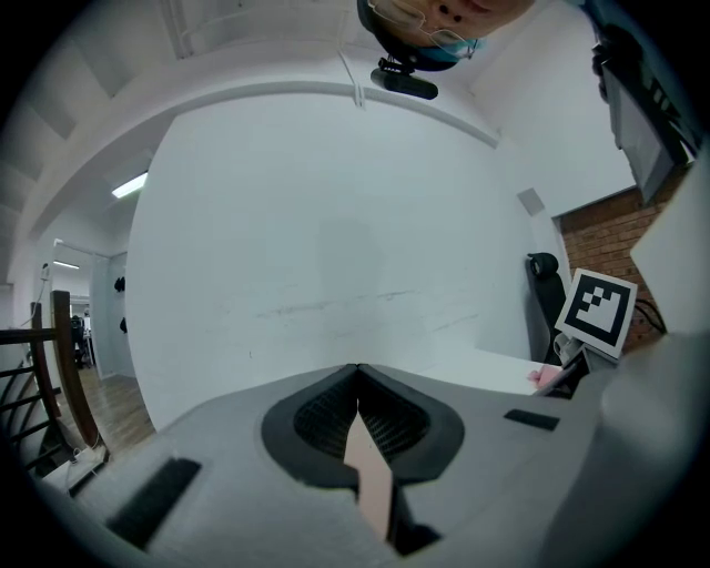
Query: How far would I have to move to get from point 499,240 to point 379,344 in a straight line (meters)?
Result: 0.885 meters
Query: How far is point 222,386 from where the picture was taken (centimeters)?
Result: 37.5 centimeters
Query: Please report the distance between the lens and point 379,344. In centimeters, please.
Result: 51.0 centimeters
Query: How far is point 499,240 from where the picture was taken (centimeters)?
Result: 75.3 centimeters
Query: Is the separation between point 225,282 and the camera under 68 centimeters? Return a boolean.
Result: true
